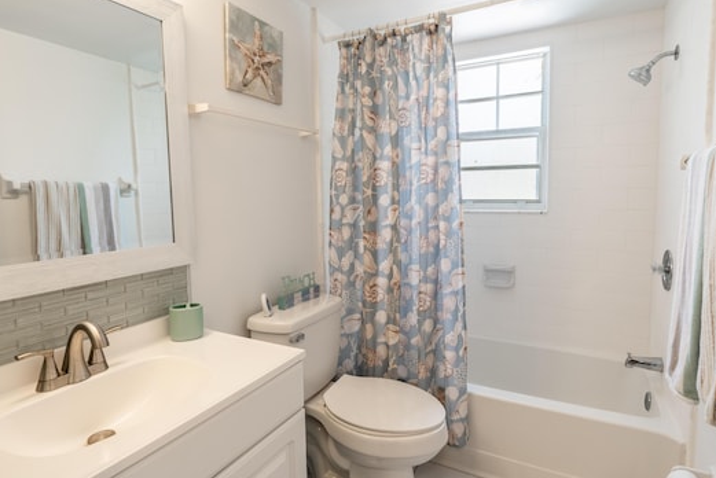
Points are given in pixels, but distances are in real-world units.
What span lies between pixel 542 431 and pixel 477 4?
1899 millimetres

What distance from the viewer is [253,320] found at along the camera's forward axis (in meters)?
1.53

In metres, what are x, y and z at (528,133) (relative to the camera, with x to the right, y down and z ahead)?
(1.08, -0.67, 2.36)

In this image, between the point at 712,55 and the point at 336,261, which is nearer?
the point at 712,55

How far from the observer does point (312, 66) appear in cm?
195

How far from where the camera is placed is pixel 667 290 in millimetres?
1715

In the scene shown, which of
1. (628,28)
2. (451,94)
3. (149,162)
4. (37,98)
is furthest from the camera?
(628,28)

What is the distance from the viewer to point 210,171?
4.71ft

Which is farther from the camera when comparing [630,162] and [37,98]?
[630,162]

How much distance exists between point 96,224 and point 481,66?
2363 millimetres

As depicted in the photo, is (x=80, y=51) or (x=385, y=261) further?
(x=385, y=261)

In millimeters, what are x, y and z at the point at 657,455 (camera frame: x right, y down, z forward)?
(1170, 840, 1504)

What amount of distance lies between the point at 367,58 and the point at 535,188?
135cm

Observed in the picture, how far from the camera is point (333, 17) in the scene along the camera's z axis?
203 centimetres

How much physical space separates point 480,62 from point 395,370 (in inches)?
78.3

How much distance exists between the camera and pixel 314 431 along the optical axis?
170 cm

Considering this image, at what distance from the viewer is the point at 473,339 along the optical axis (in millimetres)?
2587

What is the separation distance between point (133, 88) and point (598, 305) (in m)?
2.54

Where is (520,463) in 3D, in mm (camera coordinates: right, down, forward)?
(742, 1020, 1770)

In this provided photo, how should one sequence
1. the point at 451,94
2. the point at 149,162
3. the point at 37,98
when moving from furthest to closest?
1. the point at 451,94
2. the point at 149,162
3. the point at 37,98

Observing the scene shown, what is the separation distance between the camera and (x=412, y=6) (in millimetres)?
1893

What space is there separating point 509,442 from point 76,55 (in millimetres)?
2207

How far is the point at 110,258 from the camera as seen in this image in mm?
1122
